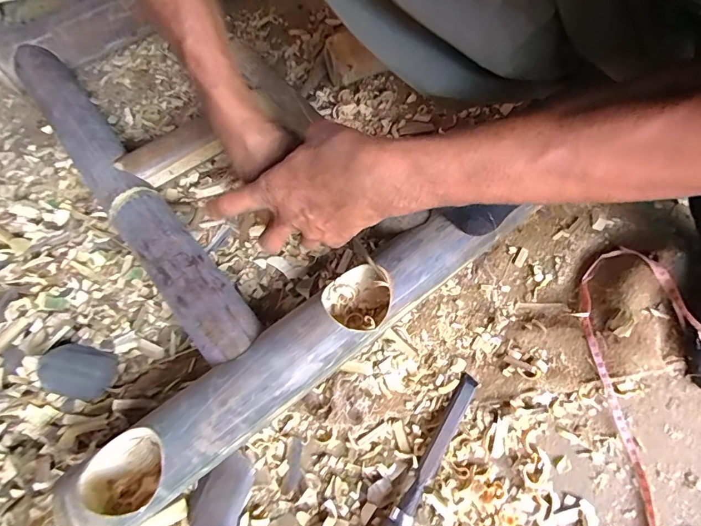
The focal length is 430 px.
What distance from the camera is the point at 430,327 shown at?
0.45 metres

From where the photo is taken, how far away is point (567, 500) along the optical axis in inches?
14.67

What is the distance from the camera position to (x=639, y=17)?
26.3 centimetres

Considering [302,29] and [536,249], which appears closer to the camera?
[536,249]

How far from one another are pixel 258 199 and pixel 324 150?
0.07 metres

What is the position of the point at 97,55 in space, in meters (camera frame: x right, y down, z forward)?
(-0.388, -0.317, 0.677)

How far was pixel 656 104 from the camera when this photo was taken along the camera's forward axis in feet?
0.72

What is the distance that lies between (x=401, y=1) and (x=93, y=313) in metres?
0.44

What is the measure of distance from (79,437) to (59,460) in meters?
0.02

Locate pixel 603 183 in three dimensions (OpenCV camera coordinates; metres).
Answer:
(0.151, -0.047, 0.250)

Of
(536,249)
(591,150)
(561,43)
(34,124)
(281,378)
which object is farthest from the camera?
(34,124)

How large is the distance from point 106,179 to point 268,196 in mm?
261

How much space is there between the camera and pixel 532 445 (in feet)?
1.29

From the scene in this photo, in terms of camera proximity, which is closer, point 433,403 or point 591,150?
point 591,150

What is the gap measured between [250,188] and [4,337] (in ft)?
1.07

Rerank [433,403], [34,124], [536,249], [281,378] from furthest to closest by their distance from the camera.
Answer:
[34,124] → [536,249] → [433,403] → [281,378]

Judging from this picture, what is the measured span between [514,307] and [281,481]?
0.29 meters

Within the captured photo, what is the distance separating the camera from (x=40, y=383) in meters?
0.44

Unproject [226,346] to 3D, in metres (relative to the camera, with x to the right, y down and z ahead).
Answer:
(-0.112, 0.075, 0.394)

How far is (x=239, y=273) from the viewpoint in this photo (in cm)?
49.8

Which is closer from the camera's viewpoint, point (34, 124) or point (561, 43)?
point (561, 43)

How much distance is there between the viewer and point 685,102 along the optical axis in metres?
0.21

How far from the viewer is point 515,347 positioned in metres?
0.43
